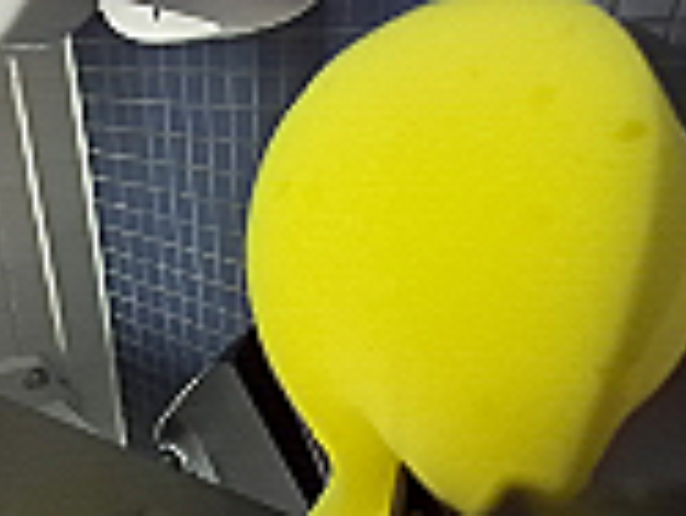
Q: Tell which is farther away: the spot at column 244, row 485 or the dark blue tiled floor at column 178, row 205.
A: dark blue tiled floor at column 178, row 205
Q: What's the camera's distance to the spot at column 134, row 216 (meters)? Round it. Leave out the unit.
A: 0.99
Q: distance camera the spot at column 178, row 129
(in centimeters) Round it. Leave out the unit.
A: 85
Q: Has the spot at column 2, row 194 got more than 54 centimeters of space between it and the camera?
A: yep
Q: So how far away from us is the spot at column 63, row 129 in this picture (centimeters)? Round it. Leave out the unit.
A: 99
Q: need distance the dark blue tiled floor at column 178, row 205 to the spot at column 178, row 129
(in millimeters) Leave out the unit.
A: 139
